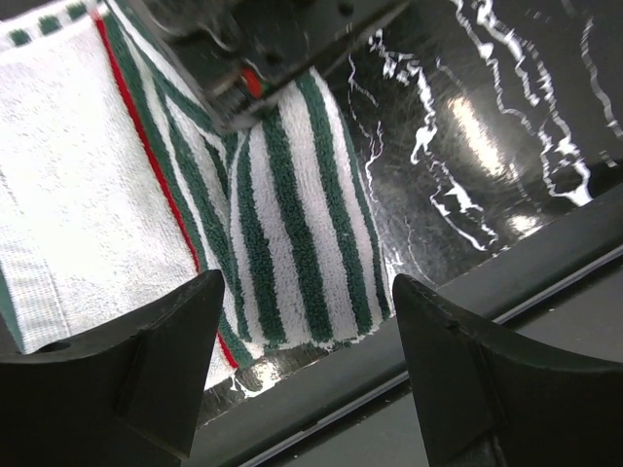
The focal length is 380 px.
Query: am i left of the striped towel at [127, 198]
Result: no
Query: How much more forward travel do the fingers need to be level with the striped towel?
Result: 0.052 metres
